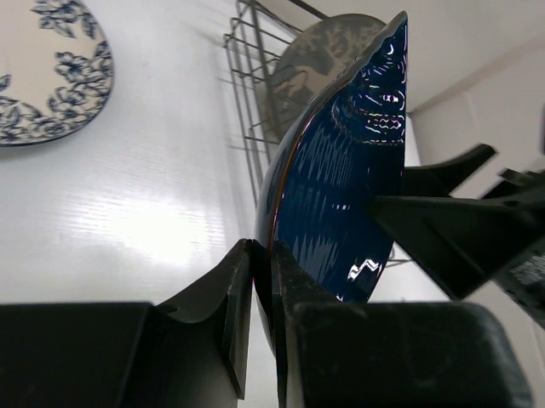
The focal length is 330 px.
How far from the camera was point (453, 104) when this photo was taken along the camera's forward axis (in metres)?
0.907

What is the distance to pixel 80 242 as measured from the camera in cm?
30.8

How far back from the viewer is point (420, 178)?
28.4 cm

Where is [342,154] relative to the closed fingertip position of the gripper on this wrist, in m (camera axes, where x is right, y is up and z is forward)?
(0.042, 0.045, 0.028)

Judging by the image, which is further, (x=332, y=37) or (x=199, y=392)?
(x=332, y=37)

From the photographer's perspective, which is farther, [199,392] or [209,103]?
[209,103]

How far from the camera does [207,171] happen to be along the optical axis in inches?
16.87

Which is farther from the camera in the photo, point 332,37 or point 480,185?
point 480,185

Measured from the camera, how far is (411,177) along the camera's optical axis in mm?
285

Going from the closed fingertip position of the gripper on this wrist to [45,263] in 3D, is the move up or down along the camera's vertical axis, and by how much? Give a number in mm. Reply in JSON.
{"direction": "down", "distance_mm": 31}

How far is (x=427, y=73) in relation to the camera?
84.3cm

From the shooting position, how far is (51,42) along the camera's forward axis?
1.100ft

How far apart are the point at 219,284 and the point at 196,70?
0.440 metres

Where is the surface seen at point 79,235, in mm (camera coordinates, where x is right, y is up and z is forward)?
(-183, -25, 310)

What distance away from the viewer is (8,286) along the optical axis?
0.869ft

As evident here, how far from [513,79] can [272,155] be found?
0.689 meters

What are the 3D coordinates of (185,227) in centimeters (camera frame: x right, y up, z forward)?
(-10.4, -2.1, 38.5)

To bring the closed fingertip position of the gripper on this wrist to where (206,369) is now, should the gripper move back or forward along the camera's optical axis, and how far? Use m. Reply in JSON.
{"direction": "back", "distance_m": 0.091}

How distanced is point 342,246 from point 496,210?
9.0cm

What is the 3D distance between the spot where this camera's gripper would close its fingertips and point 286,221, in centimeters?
1.5

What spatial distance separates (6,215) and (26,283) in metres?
0.060

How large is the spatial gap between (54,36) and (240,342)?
1.302 feet

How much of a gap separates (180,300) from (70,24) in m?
0.396

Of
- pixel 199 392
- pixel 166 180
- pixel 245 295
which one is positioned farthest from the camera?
pixel 166 180

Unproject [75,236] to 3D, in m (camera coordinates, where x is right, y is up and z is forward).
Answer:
(-0.186, -0.026, 0.307)

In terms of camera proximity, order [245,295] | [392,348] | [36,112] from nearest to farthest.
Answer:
[392,348] → [245,295] → [36,112]

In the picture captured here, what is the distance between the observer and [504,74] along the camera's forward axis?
0.817m
